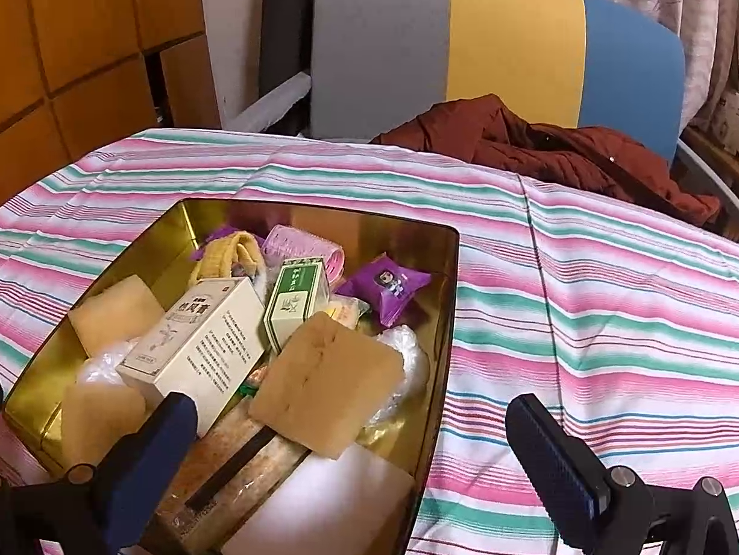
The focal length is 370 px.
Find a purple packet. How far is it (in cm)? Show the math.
Pixel: (386, 286)
Endpoints: (360, 267), (409, 302)
Span in the image = √((409 - 360)² + (302 - 267)²) = 60 px
Real span ≈ 4.6 cm
Depth = focal length · real span / span in the image = 370 · 4.6 / 60 = 28.4 cm
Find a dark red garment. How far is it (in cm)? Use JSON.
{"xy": [546, 147], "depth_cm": 55.7}
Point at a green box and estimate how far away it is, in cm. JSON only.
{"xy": [296, 298], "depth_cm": 23.1}
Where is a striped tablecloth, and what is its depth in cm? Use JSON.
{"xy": [624, 298], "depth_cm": 28.8}
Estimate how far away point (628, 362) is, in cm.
23.5
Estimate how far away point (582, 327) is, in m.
0.275
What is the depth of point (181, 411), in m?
0.093
